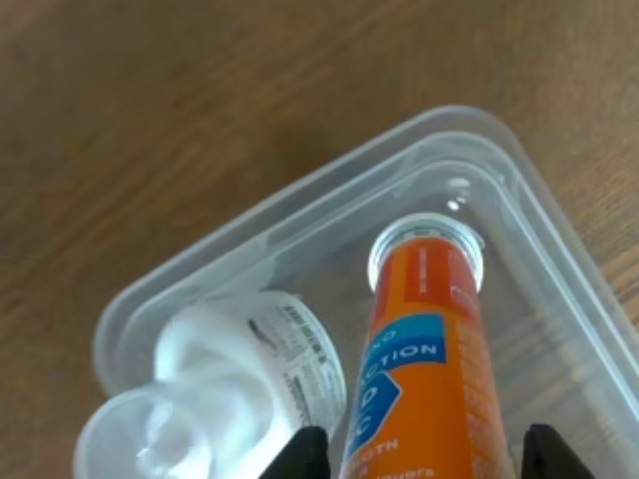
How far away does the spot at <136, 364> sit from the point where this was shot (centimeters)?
19.4 cm.
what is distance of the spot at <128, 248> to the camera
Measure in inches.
11.9 in.
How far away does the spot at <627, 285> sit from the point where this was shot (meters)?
0.259 m.
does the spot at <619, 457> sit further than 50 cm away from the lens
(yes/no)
No.
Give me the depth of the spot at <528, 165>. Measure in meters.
0.267 m.
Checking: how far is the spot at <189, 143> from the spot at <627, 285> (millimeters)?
197 mm.
